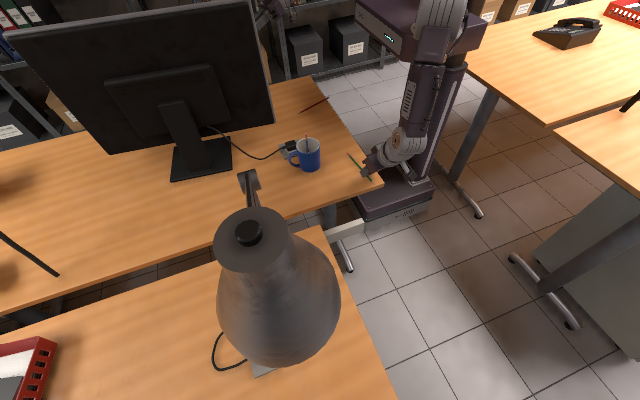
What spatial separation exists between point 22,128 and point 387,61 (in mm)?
3163

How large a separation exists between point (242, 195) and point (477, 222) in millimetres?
1426

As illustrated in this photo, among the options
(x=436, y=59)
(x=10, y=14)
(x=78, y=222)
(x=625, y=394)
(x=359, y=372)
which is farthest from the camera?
(x=10, y=14)

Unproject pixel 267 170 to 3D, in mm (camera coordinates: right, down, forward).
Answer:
(-187, -105, 999)

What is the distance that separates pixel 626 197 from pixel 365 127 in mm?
1566

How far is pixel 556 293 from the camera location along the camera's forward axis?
55.55 inches

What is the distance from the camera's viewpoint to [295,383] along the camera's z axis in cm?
64.5

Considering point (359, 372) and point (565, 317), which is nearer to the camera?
point (359, 372)

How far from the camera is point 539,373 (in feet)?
3.982

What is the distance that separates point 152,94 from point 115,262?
501mm

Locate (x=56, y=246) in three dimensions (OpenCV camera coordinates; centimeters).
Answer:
(-80.2, 14.2, 85.3)

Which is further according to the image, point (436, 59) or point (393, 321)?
point (393, 321)

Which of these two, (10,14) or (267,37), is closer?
(10,14)

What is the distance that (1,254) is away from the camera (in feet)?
2.775

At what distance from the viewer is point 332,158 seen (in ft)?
3.339

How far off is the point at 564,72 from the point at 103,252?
1.950 meters

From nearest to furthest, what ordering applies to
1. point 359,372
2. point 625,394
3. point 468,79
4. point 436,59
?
1. point 436,59
2. point 359,372
3. point 625,394
4. point 468,79

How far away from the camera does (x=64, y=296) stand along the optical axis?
1.541 meters

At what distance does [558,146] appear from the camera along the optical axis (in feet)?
6.652

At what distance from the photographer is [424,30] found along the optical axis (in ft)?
1.783

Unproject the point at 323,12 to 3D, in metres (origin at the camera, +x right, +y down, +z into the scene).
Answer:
(0.034, -1.830, 2.733)

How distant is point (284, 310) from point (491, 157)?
2.222 m

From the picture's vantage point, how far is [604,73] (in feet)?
4.100
